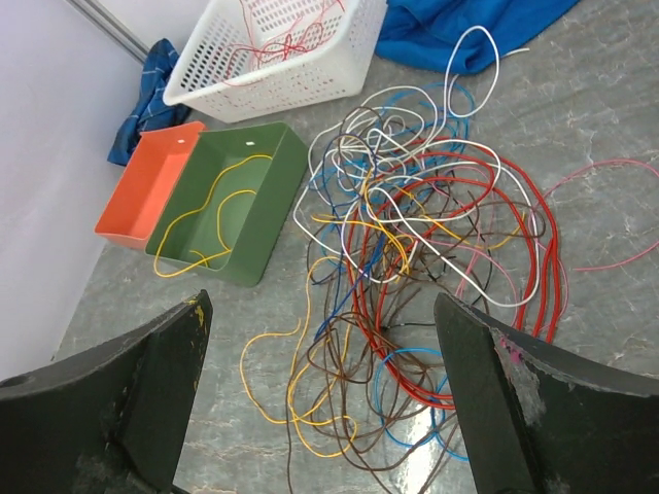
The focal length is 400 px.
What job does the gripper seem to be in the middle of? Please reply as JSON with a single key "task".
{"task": "sorting a tangle of wires into containers by colour"}
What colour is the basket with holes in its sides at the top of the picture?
White
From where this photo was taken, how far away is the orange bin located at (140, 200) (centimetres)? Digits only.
72.2
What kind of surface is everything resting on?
Everything is resting on a grey, mottled surface with some scuffs and specks.
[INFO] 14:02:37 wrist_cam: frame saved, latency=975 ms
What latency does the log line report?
975 ms
